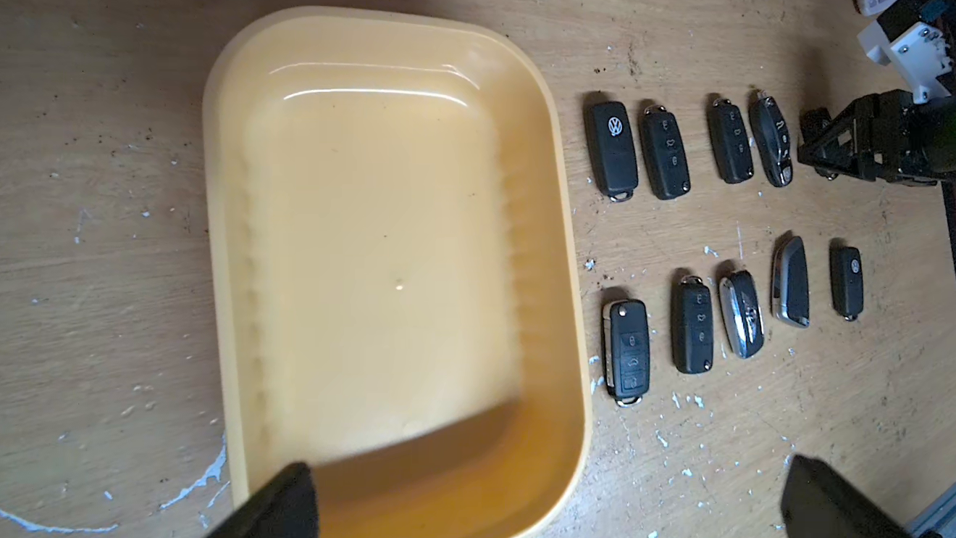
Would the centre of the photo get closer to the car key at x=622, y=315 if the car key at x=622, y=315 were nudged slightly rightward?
no
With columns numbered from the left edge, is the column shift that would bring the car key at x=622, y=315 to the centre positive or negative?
negative
